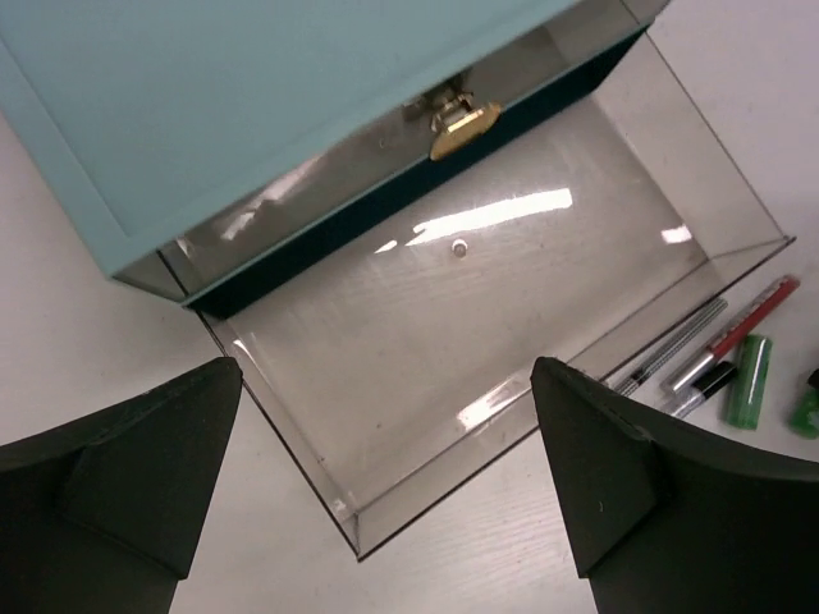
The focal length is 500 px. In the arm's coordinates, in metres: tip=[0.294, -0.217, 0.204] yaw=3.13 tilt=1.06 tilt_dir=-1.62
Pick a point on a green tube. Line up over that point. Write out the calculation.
Green tube: pixel (755, 354)
Spot straight below the gripper: (382, 387)
Gap right in the picture ≈ 0.268 m
Gap up in the picture ≈ 0.022 m
Picture right, in the arm's axes = (cos(yaw), sin(yaw)) = (cos(3.13), sin(3.13)) = (-1.000, 0.012)
Picture up, in the arm's axes = (-sin(yaw), cos(yaw)) = (-0.012, -1.000)
Move = gap right × picture right + gap up × picture up = 0.268 × (-1.000, 0.012) + 0.022 × (-0.012, -1.000) = (-0.268, -0.019) m
Goal = tip + move = (0.294, -0.217) + (-0.268, -0.019) = (0.026, -0.236) m
Distance to move = √((-0.268)² + (-0.019)²) = 0.269 m
Lined up already (within 0.02 m)? 0.269 ≥ 0.02, so no
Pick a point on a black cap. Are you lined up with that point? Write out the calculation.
Black cap: pixel (718, 377)
Spot straight below the gripper: (382, 387)
Gap right in the picture ≈ 0.240 m
Gap up in the picture ≈ 0.006 m
Picture right, in the arm's axes = (cos(yaw), sin(yaw)) = (cos(3.13), sin(3.13)) = (-1.000, 0.012)
Picture up, in the arm's axes = (-sin(yaw), cos(yaw)) = (-0.012, -1.000)
Move = gap right × picture right + gap up × picture up = 0.240 × (-1.000, 0.012) + 0.006 × (-0.012, -1.000) = (-0.240, -0.003) m
Goal = tip + move = (0.294, -0.217) + (-0.240, -0.003) = (0.054, -0.220) m
Distance to move = √((-0.240)² + (-0.003)²) = 0.240 m
Lined up (within 0.02 m)? 0.240 ≥ 0.02, so no
